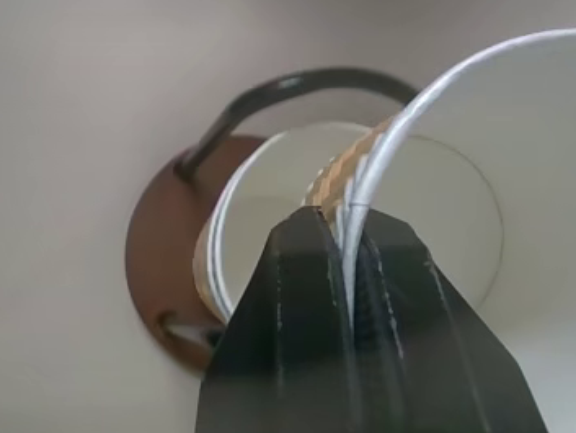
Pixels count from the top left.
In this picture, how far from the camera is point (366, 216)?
That's 8.2 centimeters.
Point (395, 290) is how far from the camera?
It's roughly 7.1 centimeters from the lens.
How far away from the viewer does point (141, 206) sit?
Depth: 27.1 centimeters.
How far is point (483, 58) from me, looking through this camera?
The camera is 8.4 centimeters from point (483, 58).
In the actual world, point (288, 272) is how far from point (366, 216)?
The distance is about 1.5 centimeters.
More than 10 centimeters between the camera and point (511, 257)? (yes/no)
yes
